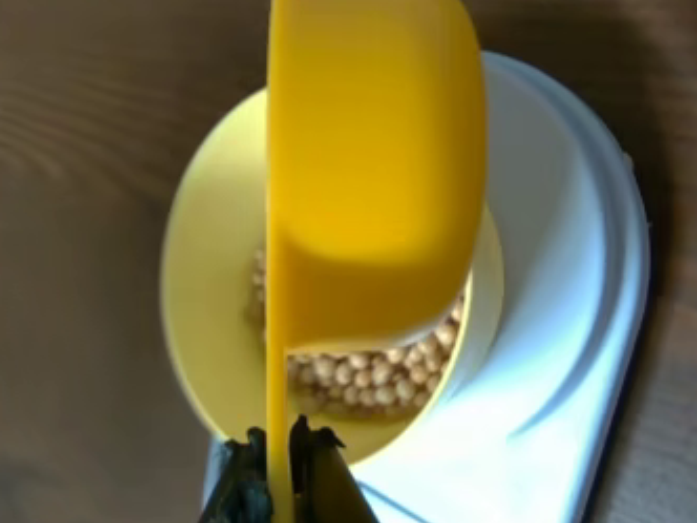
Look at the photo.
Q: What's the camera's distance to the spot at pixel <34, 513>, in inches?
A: Close to 16.9 inches.
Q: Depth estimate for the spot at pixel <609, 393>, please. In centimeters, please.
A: Its depth is about 21.1 centimeters.
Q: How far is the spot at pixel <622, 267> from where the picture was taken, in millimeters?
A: Around 206 millimeters.
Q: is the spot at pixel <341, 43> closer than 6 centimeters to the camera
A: no
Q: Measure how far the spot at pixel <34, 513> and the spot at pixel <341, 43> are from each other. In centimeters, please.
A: 44.0 centimeters
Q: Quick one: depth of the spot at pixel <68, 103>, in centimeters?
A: 44.2 centimeters or so.
